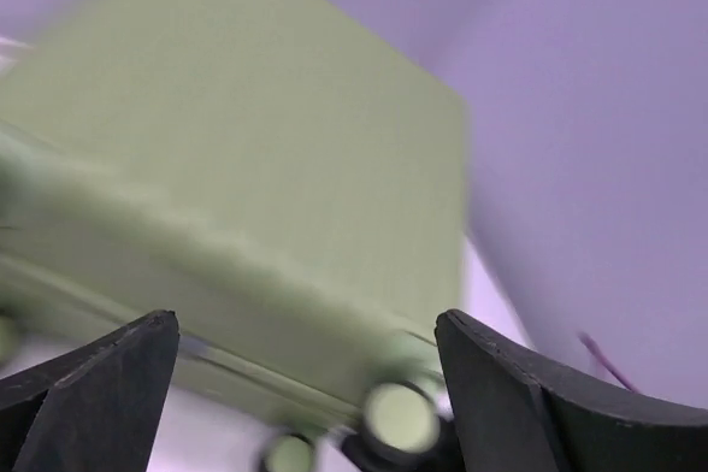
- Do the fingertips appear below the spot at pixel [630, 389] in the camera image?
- no
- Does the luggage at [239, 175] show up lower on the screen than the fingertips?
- no
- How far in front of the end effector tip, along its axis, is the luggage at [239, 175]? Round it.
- 7 in
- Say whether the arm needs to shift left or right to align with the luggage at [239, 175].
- left
